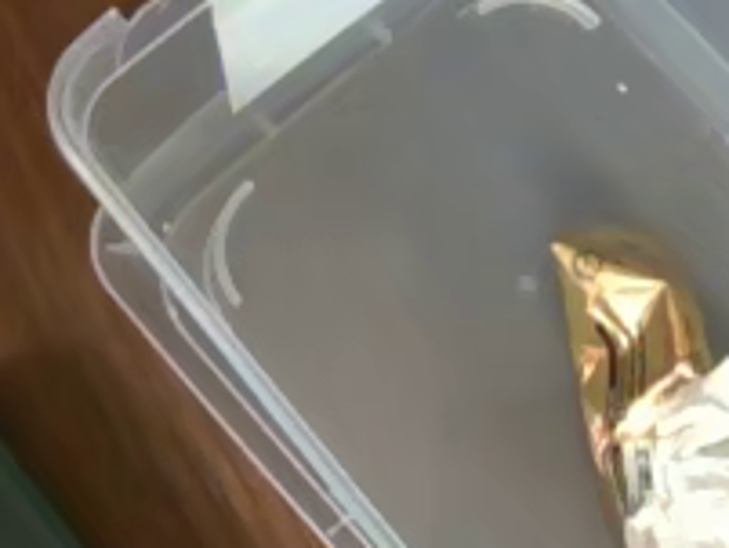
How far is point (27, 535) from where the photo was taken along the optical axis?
0.335 meters

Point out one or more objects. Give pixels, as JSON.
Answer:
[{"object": "clear tub", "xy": [295, 23]}]

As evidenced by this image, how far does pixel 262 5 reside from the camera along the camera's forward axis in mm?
309

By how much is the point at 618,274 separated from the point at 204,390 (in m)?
0.125

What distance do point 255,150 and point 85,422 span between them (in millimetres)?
98

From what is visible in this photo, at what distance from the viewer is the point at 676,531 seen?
0.298 m

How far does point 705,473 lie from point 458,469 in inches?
3.04

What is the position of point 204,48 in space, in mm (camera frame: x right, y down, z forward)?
(-40, -55, 304)

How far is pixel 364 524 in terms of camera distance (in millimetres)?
251

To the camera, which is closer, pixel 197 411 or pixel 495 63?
pixel 197 411

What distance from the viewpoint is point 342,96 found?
378 millimetres

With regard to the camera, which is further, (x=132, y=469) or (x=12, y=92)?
(x=12, y=92)

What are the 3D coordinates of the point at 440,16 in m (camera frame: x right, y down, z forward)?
(0.024, -0.080, 0.386)

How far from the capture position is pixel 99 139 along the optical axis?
0.282 m

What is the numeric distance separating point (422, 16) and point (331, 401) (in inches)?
4.95

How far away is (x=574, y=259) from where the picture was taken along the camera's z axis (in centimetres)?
34.3

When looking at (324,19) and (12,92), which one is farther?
(12,92)

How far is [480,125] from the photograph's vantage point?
14.90 inches
